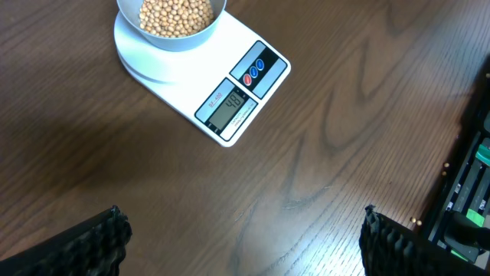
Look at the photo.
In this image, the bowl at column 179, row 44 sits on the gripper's left.
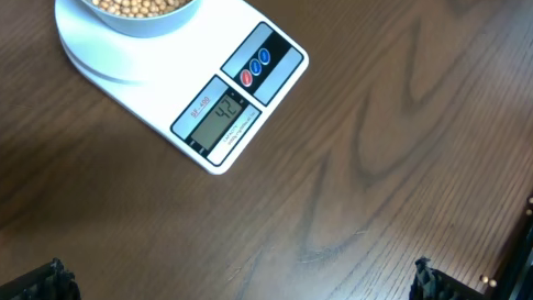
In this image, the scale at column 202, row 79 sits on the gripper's left.
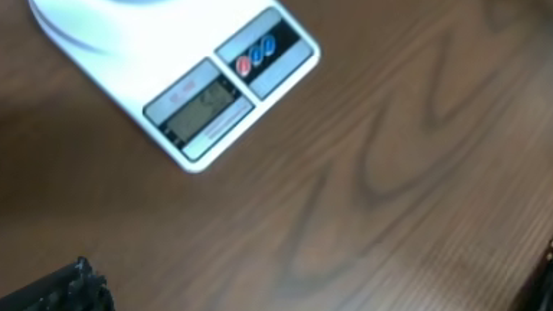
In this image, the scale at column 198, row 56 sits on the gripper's left.
